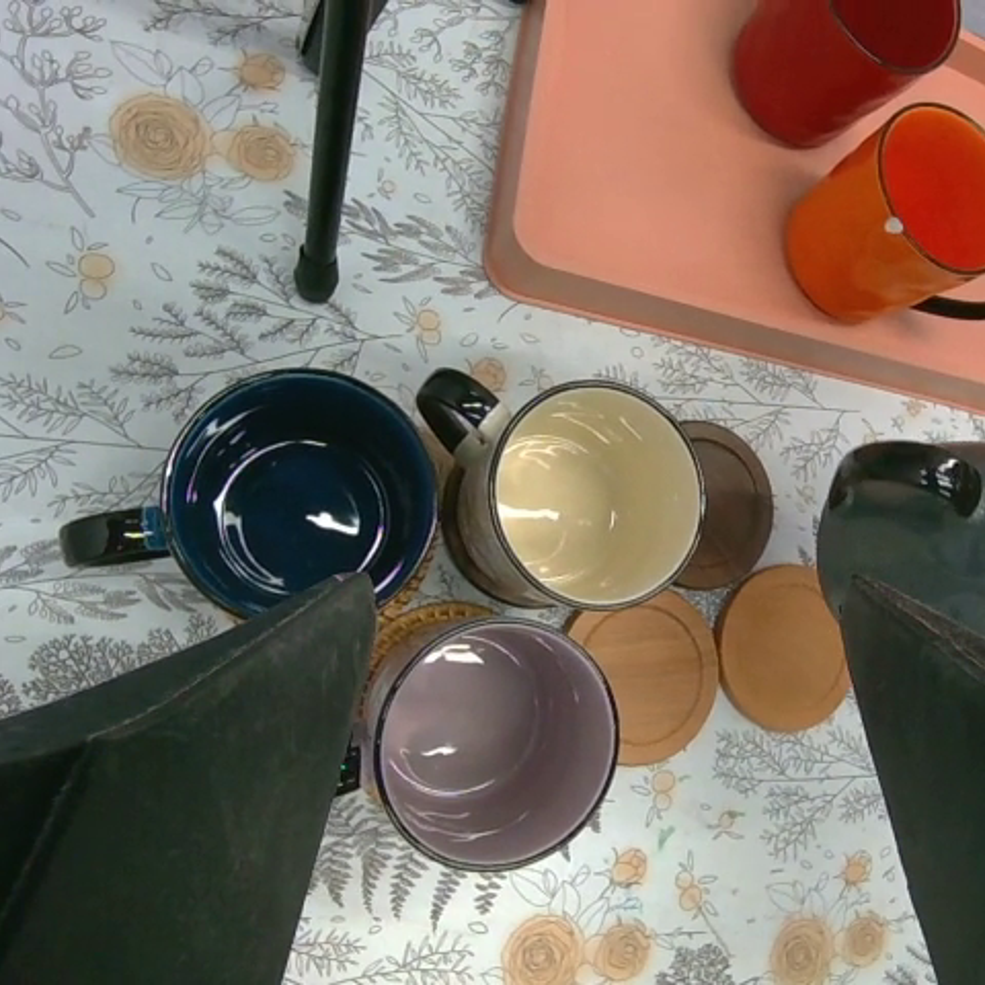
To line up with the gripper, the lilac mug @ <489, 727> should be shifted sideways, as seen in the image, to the right.
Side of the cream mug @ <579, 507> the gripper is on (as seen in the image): right
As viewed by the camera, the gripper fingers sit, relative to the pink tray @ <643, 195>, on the left.
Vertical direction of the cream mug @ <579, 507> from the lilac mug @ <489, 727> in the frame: up
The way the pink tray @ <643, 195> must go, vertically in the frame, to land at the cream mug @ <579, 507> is down.
